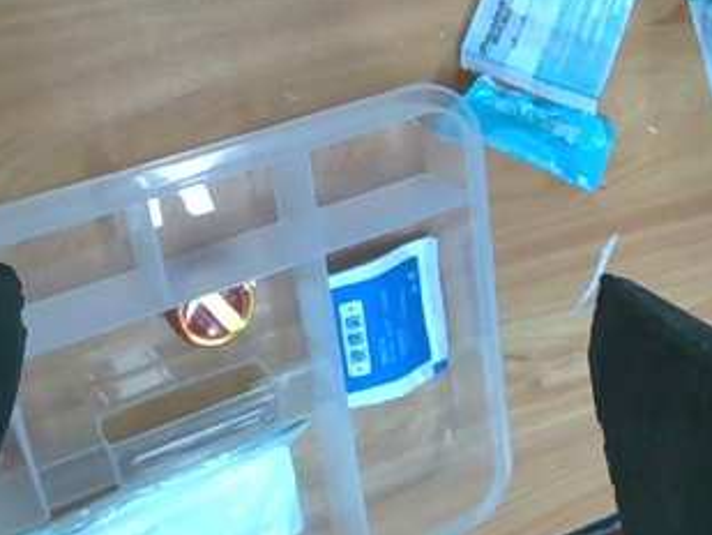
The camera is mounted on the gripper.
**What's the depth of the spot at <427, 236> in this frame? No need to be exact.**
~32 cm

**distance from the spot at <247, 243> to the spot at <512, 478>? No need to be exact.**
~16 cm

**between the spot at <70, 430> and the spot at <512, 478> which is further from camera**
the spot at <512, 478>

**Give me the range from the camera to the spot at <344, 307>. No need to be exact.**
~31 cm

